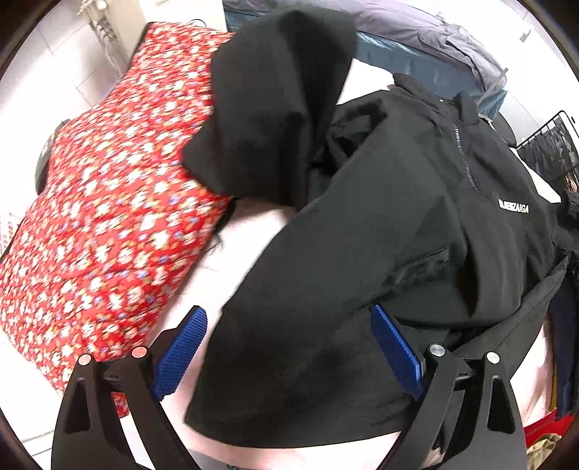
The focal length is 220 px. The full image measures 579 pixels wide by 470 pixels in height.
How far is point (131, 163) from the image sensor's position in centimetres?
15.9

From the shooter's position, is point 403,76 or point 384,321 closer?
point 384,321

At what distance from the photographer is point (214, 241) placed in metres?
0.236

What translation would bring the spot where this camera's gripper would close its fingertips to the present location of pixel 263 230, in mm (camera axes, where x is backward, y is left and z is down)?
(-111, 27, -48)

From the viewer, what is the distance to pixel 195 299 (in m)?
0.220

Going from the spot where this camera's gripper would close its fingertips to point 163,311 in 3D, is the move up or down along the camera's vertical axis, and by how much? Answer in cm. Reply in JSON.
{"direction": "down", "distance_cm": 4.3}

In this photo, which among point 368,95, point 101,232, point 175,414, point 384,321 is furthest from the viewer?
point 368,95

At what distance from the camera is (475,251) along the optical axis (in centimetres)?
16.1

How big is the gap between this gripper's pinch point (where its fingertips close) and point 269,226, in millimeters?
125

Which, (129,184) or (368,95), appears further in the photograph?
(368,95)

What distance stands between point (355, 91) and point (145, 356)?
1.373 feet

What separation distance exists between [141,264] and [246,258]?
0.111m

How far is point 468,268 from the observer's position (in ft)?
0.551

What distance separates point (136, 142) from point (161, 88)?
8.8 cm

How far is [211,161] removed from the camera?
182 mm

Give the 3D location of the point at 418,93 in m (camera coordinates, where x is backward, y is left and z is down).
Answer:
(-0.259, -0.215, -0.248)

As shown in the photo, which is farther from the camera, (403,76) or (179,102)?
(403,76)

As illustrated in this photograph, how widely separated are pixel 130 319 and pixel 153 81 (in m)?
0.271

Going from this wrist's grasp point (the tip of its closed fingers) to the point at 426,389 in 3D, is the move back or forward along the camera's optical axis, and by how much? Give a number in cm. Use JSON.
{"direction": "back", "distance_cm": 7.9}

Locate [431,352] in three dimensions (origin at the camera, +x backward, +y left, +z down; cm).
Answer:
(-6.5, -5.5, 4.3)

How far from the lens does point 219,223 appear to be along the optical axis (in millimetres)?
241

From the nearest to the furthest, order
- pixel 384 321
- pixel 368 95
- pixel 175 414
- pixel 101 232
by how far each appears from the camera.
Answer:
pixel 384 321, pixel 101 232, pixel 175 414, pixel 368 95

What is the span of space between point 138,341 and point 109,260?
0.079 meters

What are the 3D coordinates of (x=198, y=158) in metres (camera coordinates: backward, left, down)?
(-0.178, 0.081, -0.075)

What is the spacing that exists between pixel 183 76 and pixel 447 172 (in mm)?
339

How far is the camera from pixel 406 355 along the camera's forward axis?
6.9 cm

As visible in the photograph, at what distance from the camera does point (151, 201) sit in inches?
6.34
